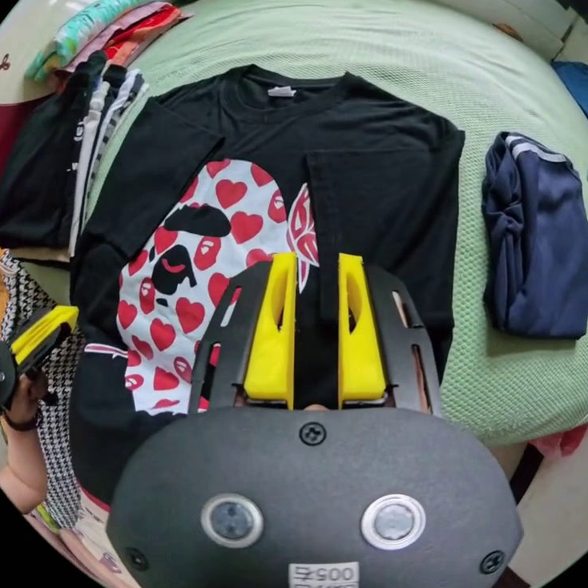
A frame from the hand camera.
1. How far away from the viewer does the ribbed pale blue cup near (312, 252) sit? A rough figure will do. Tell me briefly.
I don't see any ribbed pale blue cup in this image.
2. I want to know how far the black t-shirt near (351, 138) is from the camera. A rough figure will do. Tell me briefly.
Depth: 244 millimetres.
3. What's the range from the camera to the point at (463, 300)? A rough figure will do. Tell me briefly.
I'd estimate 208 millimetres.
